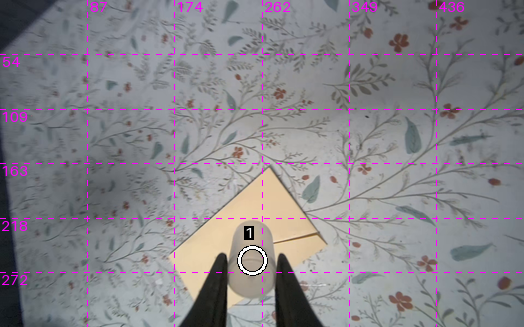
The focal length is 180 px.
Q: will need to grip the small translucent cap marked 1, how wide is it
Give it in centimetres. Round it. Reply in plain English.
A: Approximately 2 cm.
